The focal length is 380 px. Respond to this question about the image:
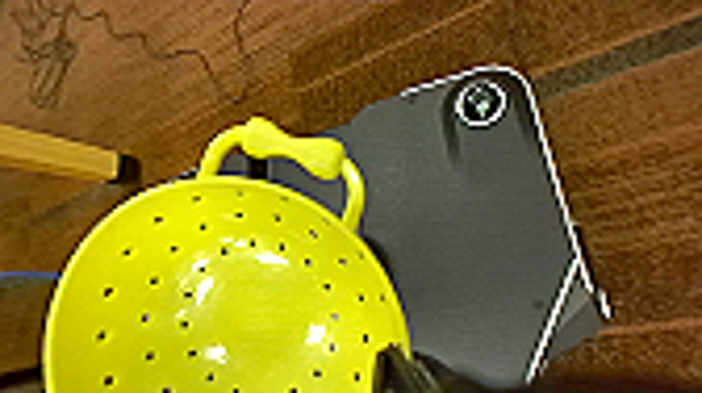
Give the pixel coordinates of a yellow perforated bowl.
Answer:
(211, 303)

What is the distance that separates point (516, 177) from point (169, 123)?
100.8 cm

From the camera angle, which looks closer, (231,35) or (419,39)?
(419,39)

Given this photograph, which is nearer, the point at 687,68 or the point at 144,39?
the point at 687,68

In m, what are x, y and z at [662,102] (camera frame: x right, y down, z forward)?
(0.493, -0.149, 0.595)

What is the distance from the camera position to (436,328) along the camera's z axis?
428 mm

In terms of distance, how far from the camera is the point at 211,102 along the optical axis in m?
1.040

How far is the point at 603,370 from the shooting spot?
587 mm

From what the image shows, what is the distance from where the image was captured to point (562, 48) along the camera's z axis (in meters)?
0.665

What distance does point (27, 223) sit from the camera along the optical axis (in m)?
1.376

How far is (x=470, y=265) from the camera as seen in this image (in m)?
0.415

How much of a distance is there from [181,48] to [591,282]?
3.863 ft

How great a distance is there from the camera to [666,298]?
56.5 cm

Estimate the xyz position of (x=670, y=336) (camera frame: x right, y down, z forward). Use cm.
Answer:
(47.5, 20.8, 55.8)

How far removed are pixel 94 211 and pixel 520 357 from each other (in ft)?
4.245

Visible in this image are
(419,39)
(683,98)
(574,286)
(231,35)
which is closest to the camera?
(574,286)

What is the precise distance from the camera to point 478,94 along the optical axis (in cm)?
44.7

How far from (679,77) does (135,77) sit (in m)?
1.365
